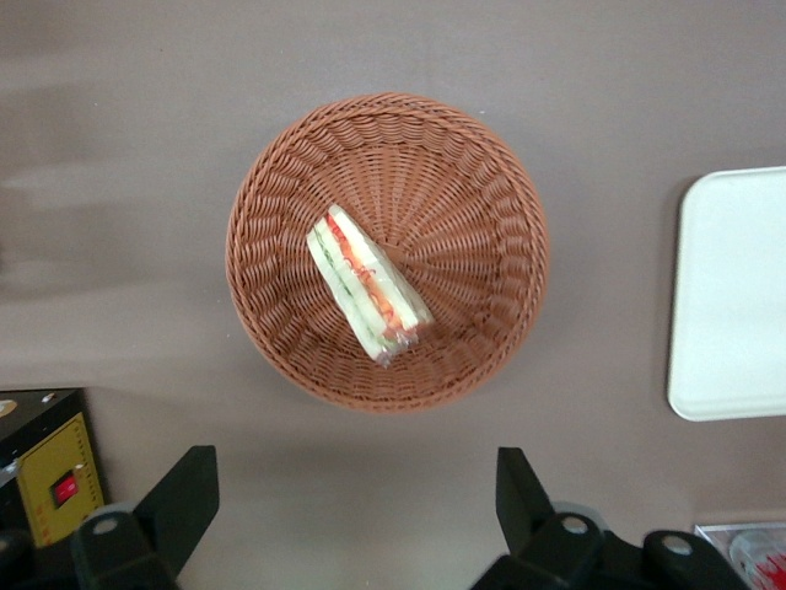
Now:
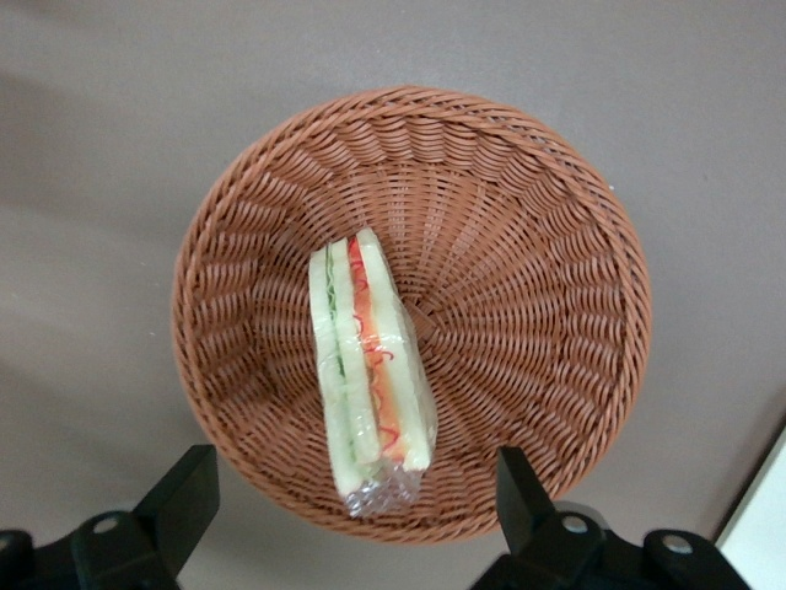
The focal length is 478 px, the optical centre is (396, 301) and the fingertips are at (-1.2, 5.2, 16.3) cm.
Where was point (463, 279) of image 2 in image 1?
[408, 212]
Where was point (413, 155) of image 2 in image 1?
[343, 147]
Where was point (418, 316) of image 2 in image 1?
[390, 248]
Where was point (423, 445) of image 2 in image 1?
[410, 311]
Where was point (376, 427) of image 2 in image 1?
[379, 313]
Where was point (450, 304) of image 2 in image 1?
[407, 232]
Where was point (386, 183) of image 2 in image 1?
[334, 172]
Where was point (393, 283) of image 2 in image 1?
[363, 231]
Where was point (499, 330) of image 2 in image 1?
[447, 236]
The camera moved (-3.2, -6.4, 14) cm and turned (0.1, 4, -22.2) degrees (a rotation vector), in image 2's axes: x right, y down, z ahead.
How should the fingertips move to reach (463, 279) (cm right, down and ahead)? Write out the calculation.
Match in image 1: (408, 212)
Lens distortion: small
Without the rotation = (408, 212) rotated by (-0.1, -4, 22.2) degrees = (408, 218)
Disparity in y = 218 − 279 = -61 px
Pixels from centre = 218 − 301 = -83 px
Depth = (focal length × move down − pixels from centre × move ahead) / disparity = (478 × (-6.4) − (-83) × 14) / (-61) = (-3059.2 − (-1162)) / (-61) = -1897.2 / (-61) = 31.1 cm
Right of the camera = (x − centre x) × depth / focal length = (463 − 396) × 31.1 / 478 = 4.4 cm
Down from the camera = (y − centre y) × depth / focal length = (279 − 301) × 31.1 / 478 = -1.4 cm
Offset = (right, down, depth) − fingertips = (4.4, -1.4, 31.1) − (-1.2, 5.2, 16.3) = (5.6, -6.6, 14.8) cm
If I closed now, would that point be between the fingertips? no
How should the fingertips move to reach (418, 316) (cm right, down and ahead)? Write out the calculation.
Match in image 1: (390, 248)
Lens distortion: small
Without the rotation = (390, 248) rotated by (-0.1, -4, 22.2) degrees = (378, 244)
Disparity in y = 244 − 316 = -72 px
Pixels from centre = 244 − 301 = -57 px
Depth = (focal length × move down − pixels from centre × move ahead) / disparity = (478 × (-6.4) − (-57) × 14) / (-72) = (-3059.2 − (-798)) / (-72) = -2261.2 / (-72) = 31.4 cm
Right of the camera = (x − centre x) × depth / focal length = (418 − 396) × 31.4 / 478 = 1.4 cm
Down from the camera = (y − centre y) × depth / focal length = (316 − 301) × 31.4 / 478 = 1.0 cm
Offset = (right, down, depth) − fingertips = (1.4, 1.0, 31.4) − (-1.2, 5.2, 16.3) = (2.6, -4.2, 15.1) cm
If I closed now, would that point be between the fingertips? no
